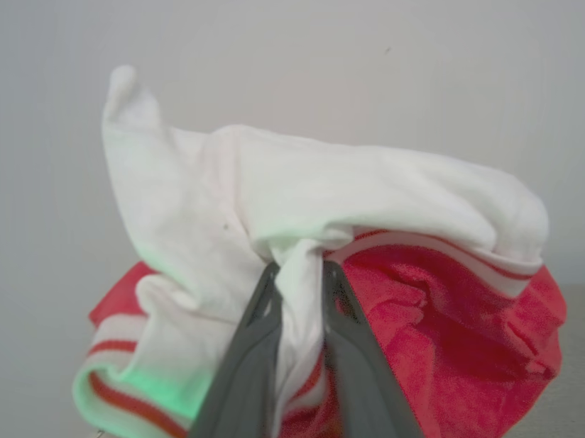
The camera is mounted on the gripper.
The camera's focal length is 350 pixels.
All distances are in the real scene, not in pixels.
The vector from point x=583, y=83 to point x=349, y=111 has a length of 13in.
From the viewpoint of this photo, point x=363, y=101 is 20in away.
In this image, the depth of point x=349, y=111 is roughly 20in.
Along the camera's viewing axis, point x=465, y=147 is 21in out.
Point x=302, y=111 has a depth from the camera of 20in.
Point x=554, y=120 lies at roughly 19in from the camera.
